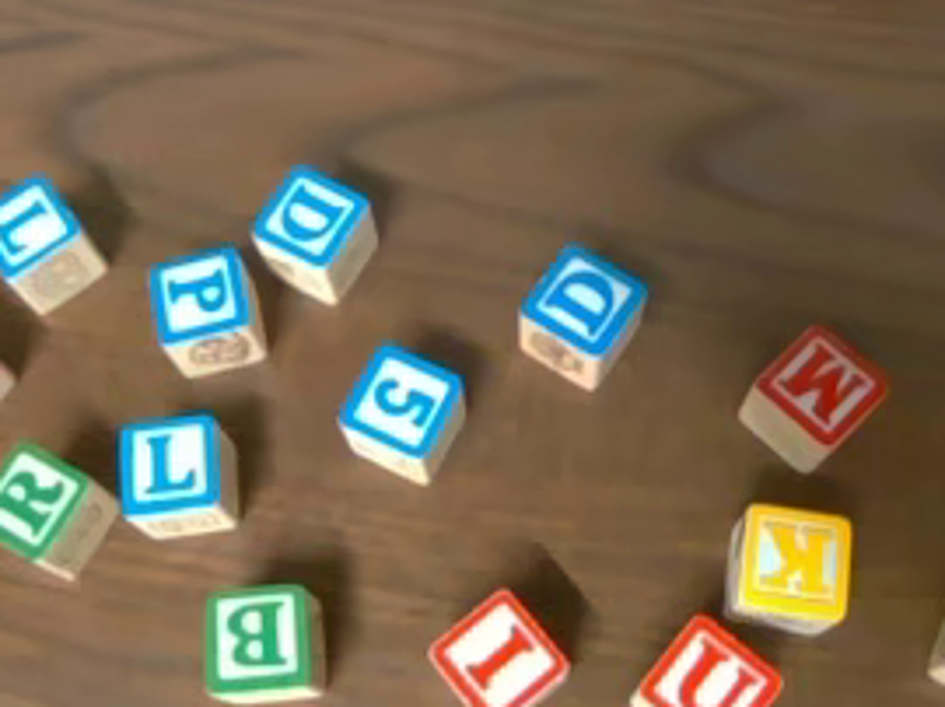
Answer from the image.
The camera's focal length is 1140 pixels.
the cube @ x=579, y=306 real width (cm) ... 3.2
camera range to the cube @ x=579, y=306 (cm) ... 35.9
